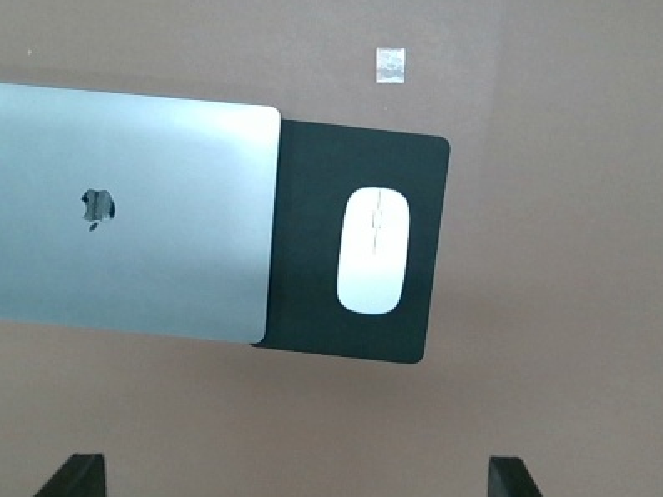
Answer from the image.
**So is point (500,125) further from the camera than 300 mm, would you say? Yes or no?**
Yes

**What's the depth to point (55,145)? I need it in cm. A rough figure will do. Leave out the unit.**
56

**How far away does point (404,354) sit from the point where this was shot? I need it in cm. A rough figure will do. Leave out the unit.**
59

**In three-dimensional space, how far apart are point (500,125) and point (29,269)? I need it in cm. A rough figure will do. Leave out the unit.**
44

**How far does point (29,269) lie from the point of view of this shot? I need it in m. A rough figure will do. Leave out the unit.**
0.58

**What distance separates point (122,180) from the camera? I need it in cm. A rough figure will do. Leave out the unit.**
56

